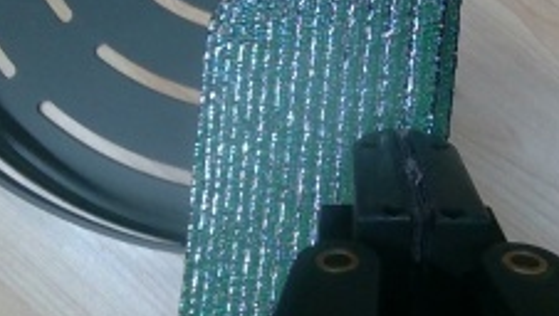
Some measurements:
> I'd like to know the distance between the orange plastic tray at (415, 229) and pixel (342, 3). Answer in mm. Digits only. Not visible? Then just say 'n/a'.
n/a
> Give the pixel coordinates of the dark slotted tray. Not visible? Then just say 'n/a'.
(55, 18)
